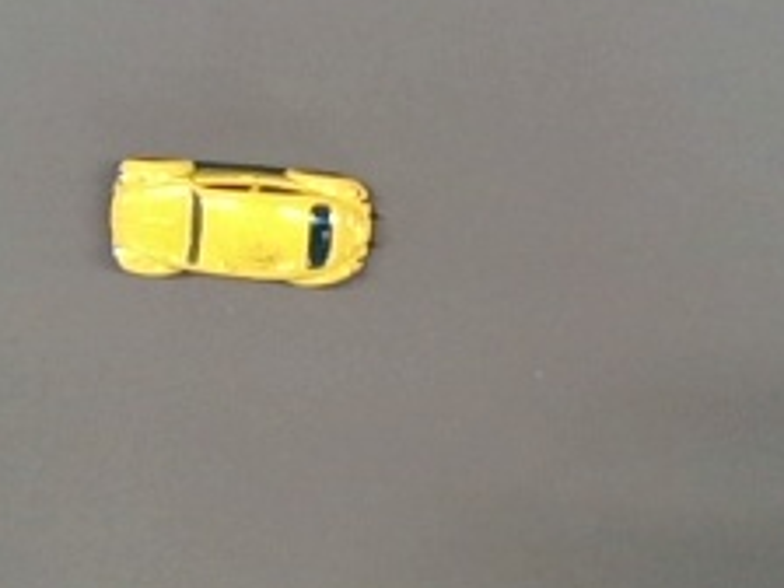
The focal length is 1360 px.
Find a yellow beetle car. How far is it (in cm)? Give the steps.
Location: (295, 225)
Edge pixels: (115, 214), (373, 232)
Apparent size = sqrt((373 - 115)^2 + (232 - 214)^2) = 259 px
Actual size ≈ 10.5 cm
Distance = focal length * actual size / apparent size = 1360 * 10.5 / 259 = 55.1 cm
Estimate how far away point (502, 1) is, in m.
0.553
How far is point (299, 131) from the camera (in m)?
0.565
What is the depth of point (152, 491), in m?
0.590
